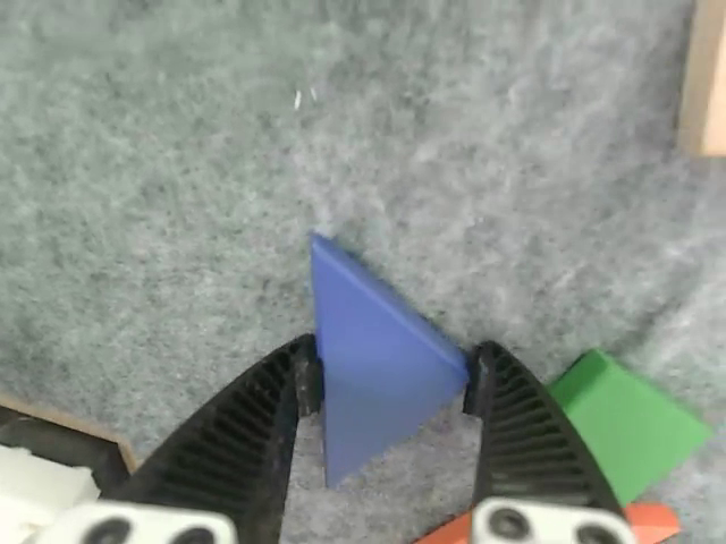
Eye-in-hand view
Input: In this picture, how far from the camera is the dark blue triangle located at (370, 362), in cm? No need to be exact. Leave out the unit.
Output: 11
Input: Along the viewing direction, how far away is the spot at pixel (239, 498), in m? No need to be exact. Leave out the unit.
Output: 0.08
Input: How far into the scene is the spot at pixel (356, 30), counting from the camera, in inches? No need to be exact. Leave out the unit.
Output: 3
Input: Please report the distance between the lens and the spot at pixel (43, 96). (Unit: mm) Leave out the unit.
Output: 92
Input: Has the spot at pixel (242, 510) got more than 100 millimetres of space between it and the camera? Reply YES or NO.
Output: NO
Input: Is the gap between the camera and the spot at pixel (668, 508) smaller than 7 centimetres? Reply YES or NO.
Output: NO
